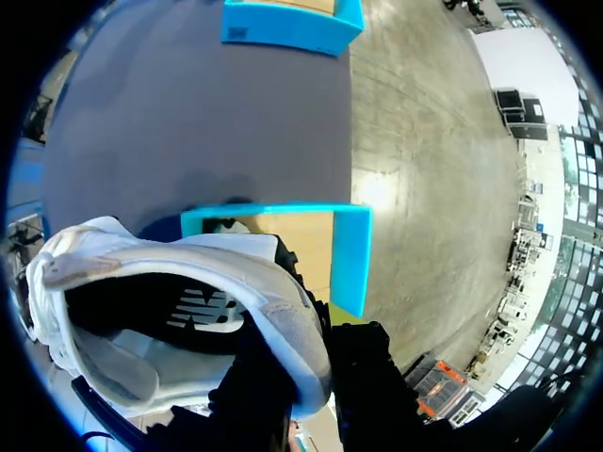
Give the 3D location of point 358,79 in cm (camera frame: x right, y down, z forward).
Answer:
(34.5, -120.1, 120.1)

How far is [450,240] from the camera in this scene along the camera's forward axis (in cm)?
202.6

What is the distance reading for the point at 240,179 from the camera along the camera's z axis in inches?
14.55

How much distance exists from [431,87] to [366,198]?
167.3cm

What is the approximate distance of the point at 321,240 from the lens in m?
0.457

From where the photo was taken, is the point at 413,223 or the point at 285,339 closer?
the point at 285,339

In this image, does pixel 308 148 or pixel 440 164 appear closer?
pixel 308 148

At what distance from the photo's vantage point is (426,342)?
8.053 feet

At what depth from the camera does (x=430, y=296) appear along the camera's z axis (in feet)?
6.874

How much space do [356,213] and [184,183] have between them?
0.347 meters

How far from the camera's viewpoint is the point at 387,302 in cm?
177.1

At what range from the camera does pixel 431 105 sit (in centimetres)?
153.1

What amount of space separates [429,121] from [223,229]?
2.124 m

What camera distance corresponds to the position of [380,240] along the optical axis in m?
1.556

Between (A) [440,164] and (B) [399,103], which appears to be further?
(A) [440,164]

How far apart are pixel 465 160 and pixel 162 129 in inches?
114.47

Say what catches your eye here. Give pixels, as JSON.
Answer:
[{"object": "shoe", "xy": [171, 301]}]

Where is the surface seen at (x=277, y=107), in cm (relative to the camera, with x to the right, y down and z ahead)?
(-8.0, -26.6, 36.1)
